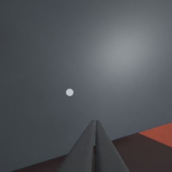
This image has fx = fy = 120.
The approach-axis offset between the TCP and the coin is 224 millimeters.
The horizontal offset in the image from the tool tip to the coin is 77 millimeters left.
